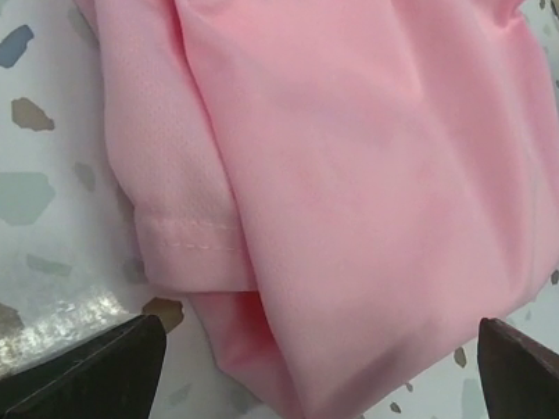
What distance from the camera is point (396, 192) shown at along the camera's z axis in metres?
0.18

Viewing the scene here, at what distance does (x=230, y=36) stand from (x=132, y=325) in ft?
0.29

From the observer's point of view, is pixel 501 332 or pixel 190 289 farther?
pixel 190 289

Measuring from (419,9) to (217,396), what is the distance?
6.86 inches

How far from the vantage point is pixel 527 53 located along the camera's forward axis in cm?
28.3

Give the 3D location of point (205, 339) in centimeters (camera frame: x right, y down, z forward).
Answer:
(-2.2, 3.9, 16.6)

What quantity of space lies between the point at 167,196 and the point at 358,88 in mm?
88

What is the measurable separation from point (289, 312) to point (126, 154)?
0.06 meters

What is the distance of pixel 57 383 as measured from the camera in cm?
9.8

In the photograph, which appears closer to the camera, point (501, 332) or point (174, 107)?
point (501, 332)

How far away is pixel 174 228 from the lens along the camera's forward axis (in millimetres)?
144

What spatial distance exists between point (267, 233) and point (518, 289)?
11.7 centimetres

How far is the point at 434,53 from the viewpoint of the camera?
0.748ft

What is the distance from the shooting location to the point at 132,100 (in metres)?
0.15

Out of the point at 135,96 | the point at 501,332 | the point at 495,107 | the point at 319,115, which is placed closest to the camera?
the point at 501,332

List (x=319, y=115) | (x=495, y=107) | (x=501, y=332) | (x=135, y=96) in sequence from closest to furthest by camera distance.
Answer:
(x=501, y=332) → (x=135, y=96) → (x=319, y=115) → (x=495, y=107)

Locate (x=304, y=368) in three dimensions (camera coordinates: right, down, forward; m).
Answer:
(0.007, 0.042, 0.140)

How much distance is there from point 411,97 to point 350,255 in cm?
8.9

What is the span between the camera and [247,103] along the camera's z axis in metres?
0.15

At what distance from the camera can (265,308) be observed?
14.3cm

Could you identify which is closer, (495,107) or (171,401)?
(171,401)

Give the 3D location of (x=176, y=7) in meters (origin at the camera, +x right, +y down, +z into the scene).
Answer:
(-0.028, -0.057, 0.160)

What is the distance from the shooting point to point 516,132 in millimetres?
224
